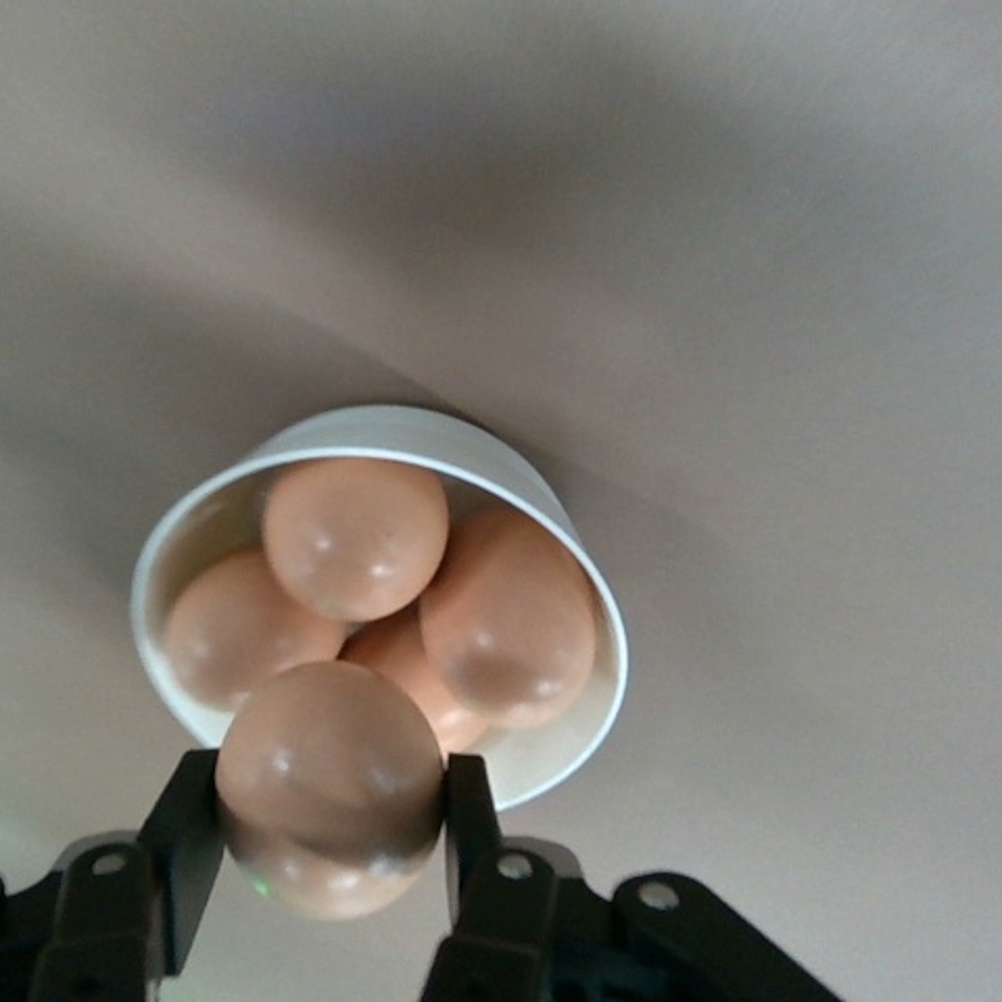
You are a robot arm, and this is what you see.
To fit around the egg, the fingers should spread 4 centimeters.
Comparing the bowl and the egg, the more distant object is the bowl.
